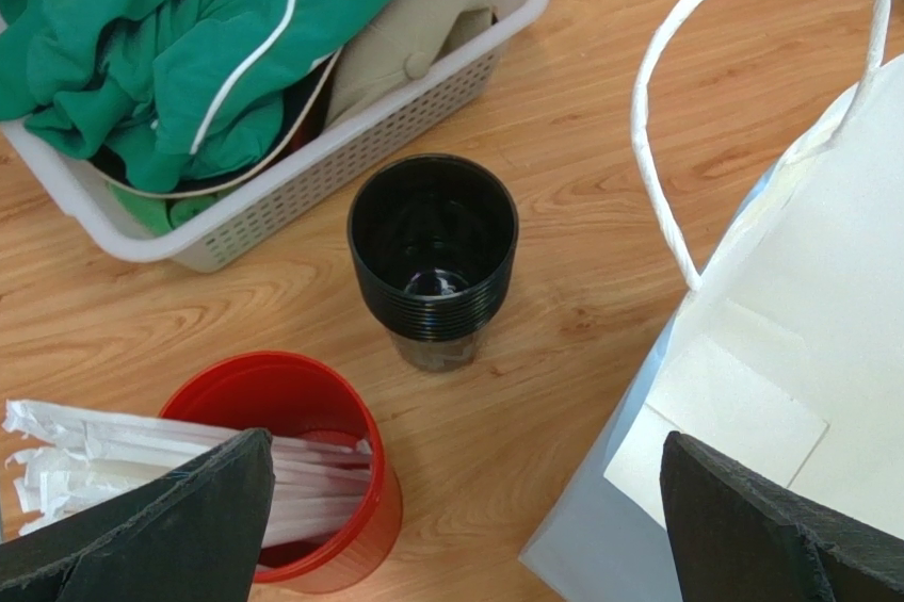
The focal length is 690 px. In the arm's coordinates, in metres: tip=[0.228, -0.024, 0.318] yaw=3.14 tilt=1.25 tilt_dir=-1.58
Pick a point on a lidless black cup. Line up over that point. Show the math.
Lidless black cup: pixel (433, 211)
Spot straight below the gripper: (463, 574)
Gap right in the picture ≈ -0.020 m
Gap up in the picture ≈ 0.195 m
Picture right, in the arm's axes = (cos(yaw), sin(yaw)) = (cos(3.14), sin(3.14)) = (-1.000, 0.002)
Picture up, in the arm's axes = (-sin(yaw), cos(yaw)) = (-0.002, -1.000)
Move = gap right × picture right + gap up × picture up = -0.020 × (-1.000, 0.002) + 0.195 × (-0.002, -1.000) = (0.020, -0.195) m
Target = tip + move = (0.228, -0.024) + (0.020, -0.195) = (0.248, -0.219) m
Distance to move = √(0.020² + (-0.195)²) = 0.196 m
Lined up to begin with (within 0.02 m)? 0.196 ≥ 0.02, so no
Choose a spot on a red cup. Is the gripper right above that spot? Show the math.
Red cup: pixel (268, 389)
Spot straight below the gripper: (463, 574)
Gap right in the picture ≈ -0.104 m
Gap up in the picture ≈ 0.083 m
Picture right, in the arm's axes = (cos(yaw), sin(yaw)) = (cos(3.14), sin(3.14)) = (-1.000, 0.002)
Picture up, in the arm's axes = (-sin(yaw), cos(yaw)) = (-0.002, -1.000)
Move = gap right × picture right + gap up × picture up = -0.104 × (-1.000, 0.002) + 0.083 × (-0.002, -1.000) = (0.104, -0.083) m
Target = tip + move = (0.228, -0.024) + (0.104, -0.083) = (0.332, -0.107) m
Distance to move = √(0.104² + (-0.083)²) = 0.133 m
Lined up (within 0.02 m)? 0.133 ≥ 0.02, so no
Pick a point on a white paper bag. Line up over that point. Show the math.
White paper bag: pixel (902, 362)
Spot straight below the gripper: (463, 574)
Gap right in the picture ≈ 0.237 m
Gap up in the picture ≈ 0.102 m
Picture right, in the arm's axes = (cos(yaw), sin(yaw)) = (cos(3.14), sin(3.14)) = (-1.000, 0.002)
Picture up, in the arm's axes = (-sin(yaw), cos(yaw)) = (-0.002, -1.000)
Move = gap right × picture right + gap up × picture up = 0.237 × (-1.000, 0.002) + 0.102 × (-0.002, -1.000) = (-0.237, -0.102) m
Target = tip + move = (0.228, -0.024) + (-0.237, -0.102) = (-0.009, -0.126) m
Distance to move = √((-0.237)² + (-0.102)²) = 0.258 m
Lined up to begin with (within 0.02 m)? 0.258 ≥ 0.02, so no
